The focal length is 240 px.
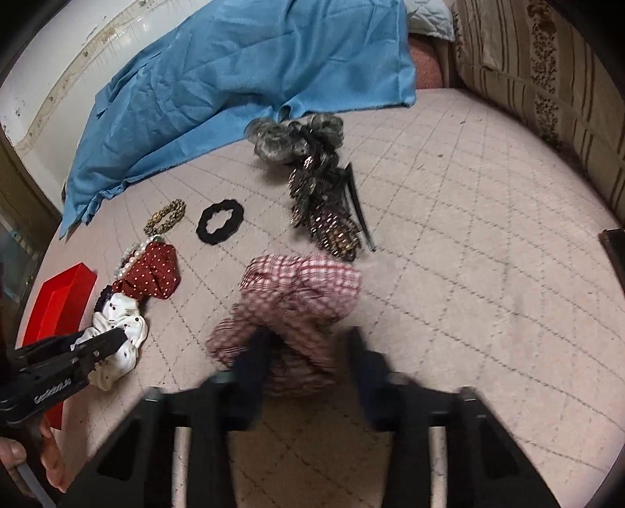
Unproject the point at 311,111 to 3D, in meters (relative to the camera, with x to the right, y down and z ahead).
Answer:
(0.005, -0.268, 0.342)

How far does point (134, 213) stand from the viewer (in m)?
0.316

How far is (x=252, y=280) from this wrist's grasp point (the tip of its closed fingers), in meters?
0.048

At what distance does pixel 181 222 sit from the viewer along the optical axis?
0.821 ft

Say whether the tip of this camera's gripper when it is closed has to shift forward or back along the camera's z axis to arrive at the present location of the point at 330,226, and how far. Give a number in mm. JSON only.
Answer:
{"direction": "forward", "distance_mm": 25}

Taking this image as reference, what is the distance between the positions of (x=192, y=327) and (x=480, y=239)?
225 mm

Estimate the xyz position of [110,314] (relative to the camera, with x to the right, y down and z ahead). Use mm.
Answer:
(-171, 38, 152)

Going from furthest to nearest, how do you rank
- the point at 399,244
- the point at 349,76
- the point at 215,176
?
the point at 349,76, the point at 215,176, the point at 399,244

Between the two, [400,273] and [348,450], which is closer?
[348,450]

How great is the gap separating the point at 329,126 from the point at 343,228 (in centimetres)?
11.6

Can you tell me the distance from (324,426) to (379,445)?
1.23 inches

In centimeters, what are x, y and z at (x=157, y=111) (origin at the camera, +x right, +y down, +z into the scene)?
(-30.1, -31.6, 32.8)

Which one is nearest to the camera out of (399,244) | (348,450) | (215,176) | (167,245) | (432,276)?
(348,450)

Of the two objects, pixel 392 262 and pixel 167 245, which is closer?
pixel 392 262

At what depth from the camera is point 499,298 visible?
0.114 m

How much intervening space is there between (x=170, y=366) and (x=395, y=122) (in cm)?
36.4

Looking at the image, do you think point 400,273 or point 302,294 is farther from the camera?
point 400,273

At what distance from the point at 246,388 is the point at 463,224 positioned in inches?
6.92

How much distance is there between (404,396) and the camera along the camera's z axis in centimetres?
6.6

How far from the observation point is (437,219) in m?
0.161

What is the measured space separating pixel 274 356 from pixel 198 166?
1.124 ft

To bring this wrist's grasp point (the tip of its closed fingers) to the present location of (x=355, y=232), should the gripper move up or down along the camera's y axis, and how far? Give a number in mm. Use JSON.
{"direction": "up", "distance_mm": 60}

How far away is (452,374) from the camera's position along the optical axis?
4.01 inches

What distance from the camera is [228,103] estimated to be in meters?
0.352

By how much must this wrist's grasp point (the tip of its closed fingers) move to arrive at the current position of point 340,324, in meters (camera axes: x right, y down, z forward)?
(0.018, -0.004, 0.009)

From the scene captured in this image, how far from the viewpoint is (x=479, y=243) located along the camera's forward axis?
0.458 feet

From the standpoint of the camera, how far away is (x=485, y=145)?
0.199m
